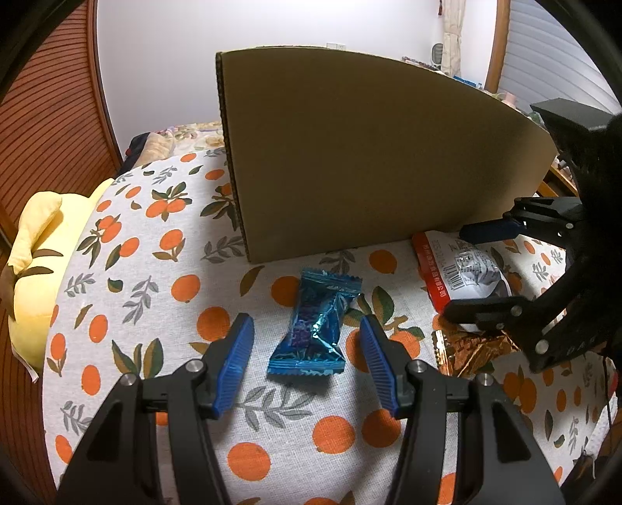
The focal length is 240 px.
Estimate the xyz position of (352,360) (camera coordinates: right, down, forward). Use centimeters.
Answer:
(2.2, 5.3, 11.4)

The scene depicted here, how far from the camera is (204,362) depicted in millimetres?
75

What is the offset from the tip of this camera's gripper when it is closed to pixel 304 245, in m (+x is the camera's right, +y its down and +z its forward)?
(-0.003, -0.042, 0.017)

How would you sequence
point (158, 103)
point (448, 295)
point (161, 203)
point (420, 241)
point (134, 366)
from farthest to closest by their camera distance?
1. point (158, 103)
2. point (161, 203)
3. point (420, 241)
4. point (448, 295)
5. point (134, 366)

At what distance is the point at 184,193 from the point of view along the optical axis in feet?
0.65

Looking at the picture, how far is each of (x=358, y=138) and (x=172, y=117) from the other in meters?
2.05

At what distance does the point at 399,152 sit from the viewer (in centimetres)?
10.5

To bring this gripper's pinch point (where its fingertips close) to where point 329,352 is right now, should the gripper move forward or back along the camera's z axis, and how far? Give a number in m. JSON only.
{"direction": "back", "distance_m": 0.029}

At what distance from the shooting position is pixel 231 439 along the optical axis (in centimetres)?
8.4

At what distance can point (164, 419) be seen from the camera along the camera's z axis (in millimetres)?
83

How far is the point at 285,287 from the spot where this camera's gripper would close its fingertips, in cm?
2.5

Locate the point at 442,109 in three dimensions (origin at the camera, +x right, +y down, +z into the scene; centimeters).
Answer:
(6.5, -7.2, 8.6)

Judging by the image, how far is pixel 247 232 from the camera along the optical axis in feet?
0.42

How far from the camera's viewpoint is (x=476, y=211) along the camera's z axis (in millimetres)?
166

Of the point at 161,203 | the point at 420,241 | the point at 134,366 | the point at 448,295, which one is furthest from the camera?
the point at 161,203

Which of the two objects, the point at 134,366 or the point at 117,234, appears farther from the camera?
the point at 117,234

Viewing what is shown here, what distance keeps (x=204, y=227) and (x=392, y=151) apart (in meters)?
0.14

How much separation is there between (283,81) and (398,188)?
0.09 m

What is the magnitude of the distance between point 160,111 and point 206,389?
82.35 inches

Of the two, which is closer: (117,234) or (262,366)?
(262,366)

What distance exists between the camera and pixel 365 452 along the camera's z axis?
83mm

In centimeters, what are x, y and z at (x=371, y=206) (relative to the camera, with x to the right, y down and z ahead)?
(3.6, -3.0, 13.4)

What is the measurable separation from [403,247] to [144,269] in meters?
0.19

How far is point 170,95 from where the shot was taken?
4.216 feet

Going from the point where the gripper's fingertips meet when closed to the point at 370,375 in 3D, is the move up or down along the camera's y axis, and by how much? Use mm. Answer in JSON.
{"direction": "down", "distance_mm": 25}

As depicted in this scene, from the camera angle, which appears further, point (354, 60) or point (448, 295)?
point (448, 295)

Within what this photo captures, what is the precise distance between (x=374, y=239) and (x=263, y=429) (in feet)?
0.44
